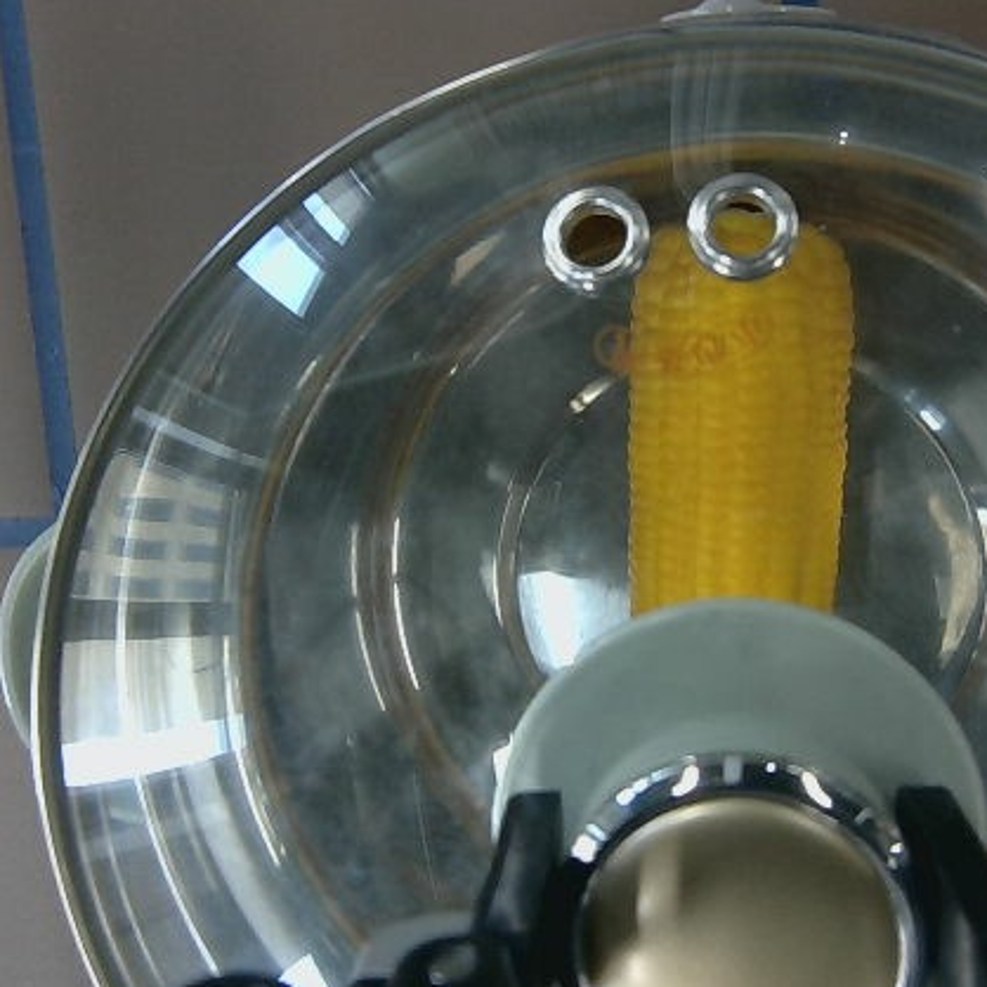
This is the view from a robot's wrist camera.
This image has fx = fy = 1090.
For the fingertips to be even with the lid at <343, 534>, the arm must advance 87 millimeters.
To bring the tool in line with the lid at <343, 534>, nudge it left.
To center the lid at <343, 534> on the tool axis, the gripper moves 80 millimeters to the left and 31 millimeters up.
